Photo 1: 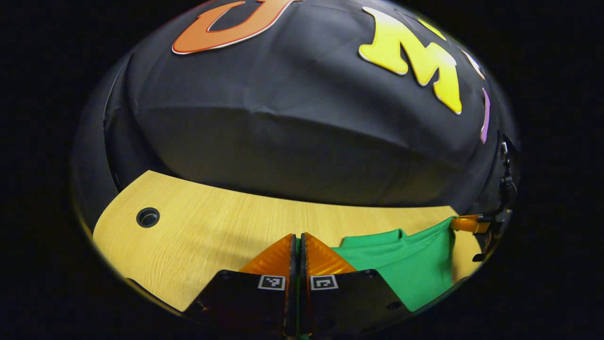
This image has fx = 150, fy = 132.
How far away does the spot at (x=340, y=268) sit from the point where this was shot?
The depth is 7.7cm.
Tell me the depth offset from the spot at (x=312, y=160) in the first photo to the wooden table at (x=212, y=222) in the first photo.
Close to -6.4cm.
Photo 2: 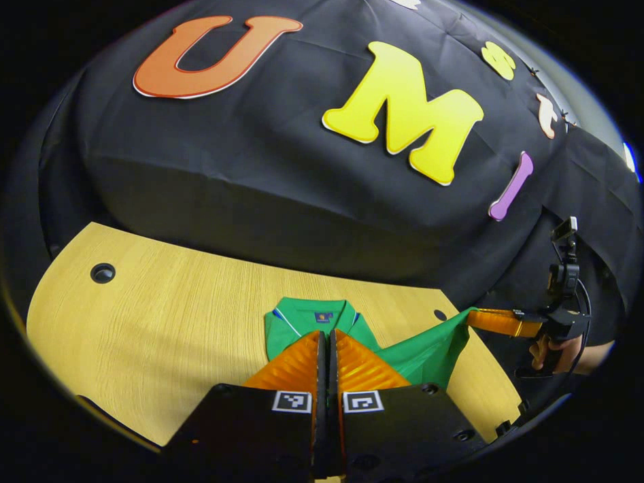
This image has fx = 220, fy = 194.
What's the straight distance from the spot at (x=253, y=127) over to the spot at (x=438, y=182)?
The distance is about 39.8cm.
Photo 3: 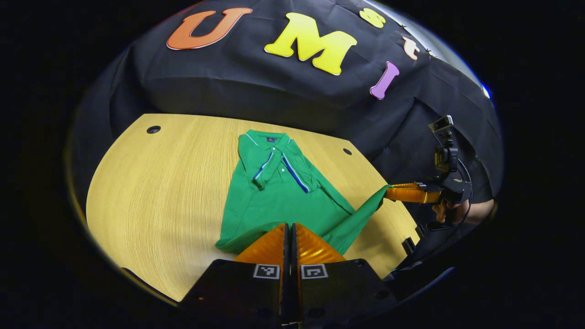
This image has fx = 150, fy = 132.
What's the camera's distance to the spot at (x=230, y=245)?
It's about 16.1cm away.
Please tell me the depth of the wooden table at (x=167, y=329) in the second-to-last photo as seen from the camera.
Roughly 22.3cm from the viewpoint.
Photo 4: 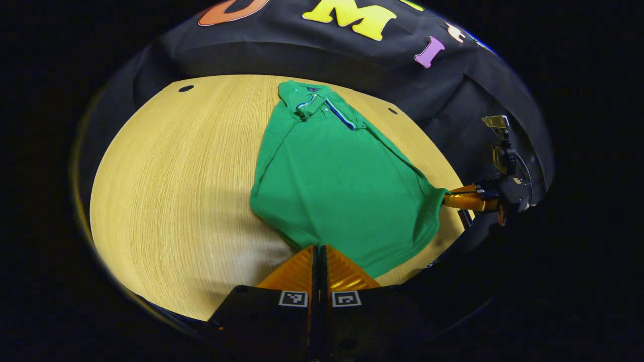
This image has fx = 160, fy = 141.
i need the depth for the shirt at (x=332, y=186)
It's 22.4cm away.
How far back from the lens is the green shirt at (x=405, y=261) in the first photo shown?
About 16.2cm from the camera.
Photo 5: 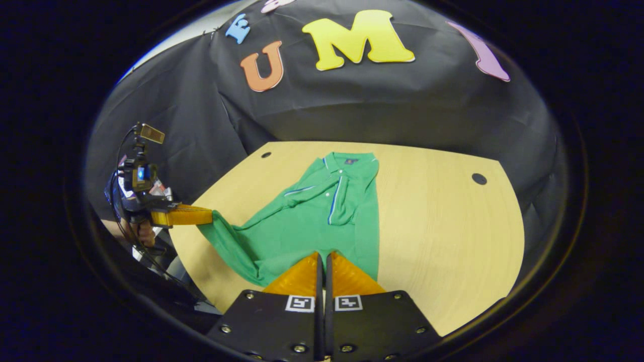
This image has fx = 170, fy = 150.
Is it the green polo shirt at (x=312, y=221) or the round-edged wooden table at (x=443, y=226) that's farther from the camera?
The green polo shirt is deeper.
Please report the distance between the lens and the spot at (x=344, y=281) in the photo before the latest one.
Approximately 8.5cm.
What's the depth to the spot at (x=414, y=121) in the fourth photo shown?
I'd estimate 82.3cm.
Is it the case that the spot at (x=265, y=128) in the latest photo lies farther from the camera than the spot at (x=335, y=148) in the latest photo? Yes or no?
yes
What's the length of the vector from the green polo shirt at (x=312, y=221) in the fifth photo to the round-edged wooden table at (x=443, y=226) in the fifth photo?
About 28.4cm.
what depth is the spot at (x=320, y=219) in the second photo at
42.2cm, roughly.
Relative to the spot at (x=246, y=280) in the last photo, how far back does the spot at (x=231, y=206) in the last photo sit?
Around 22.0cm, I think.
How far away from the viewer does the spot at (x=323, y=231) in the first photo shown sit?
The depth is 22.9cm.
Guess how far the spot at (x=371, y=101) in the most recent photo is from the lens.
46.3cm or so.
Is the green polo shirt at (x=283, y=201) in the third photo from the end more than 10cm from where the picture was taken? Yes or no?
yes
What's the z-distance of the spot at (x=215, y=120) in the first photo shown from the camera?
Looks like 20.7cm.
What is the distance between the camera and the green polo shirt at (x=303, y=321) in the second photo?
The depth is 35.0cm.
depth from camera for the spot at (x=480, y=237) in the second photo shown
The depth is 54.5cm.
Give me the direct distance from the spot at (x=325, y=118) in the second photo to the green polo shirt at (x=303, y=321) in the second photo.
Best guess: 40.2cm.
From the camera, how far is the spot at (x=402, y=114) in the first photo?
Approximately 21.0cm.
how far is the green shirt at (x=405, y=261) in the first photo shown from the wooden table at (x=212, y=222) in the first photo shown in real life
My estimate is 32.0cm.
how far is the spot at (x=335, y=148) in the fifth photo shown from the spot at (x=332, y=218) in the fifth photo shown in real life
Just about 38.1cm.
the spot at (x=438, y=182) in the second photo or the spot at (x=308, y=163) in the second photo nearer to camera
Pretty sure it's the spot at (x=308, y=163) in the second photo.
